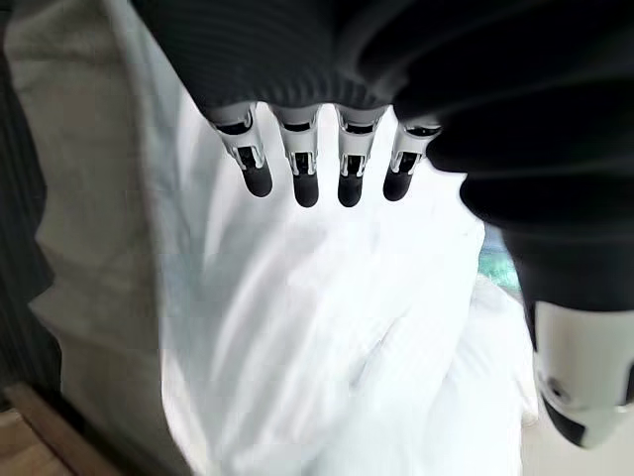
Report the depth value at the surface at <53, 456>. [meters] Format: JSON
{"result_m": 0.457}
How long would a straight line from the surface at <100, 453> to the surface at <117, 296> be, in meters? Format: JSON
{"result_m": 0.271}
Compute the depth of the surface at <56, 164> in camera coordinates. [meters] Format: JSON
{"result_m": 0.340}
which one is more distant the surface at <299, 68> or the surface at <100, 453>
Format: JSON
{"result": "surface at <100, 453>"}
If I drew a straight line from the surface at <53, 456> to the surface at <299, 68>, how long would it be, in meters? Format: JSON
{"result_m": 0.653}
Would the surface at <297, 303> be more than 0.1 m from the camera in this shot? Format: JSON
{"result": true}
